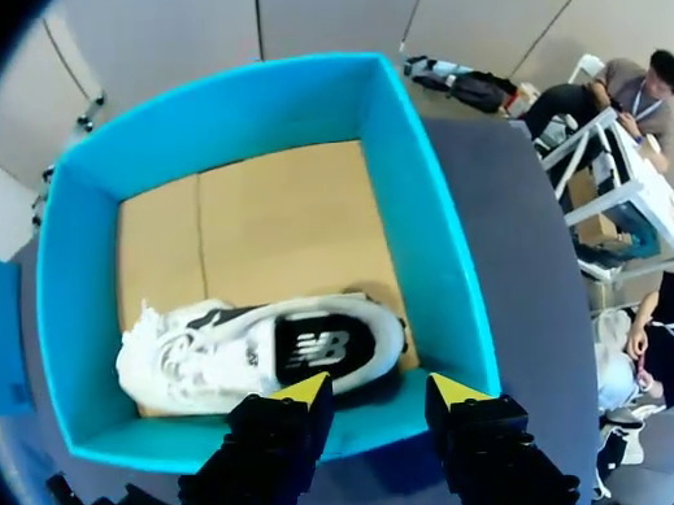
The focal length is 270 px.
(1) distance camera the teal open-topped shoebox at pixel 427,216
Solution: 192 mm
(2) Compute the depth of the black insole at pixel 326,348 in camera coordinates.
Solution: 228 mm
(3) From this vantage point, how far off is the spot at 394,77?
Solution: 197 mm
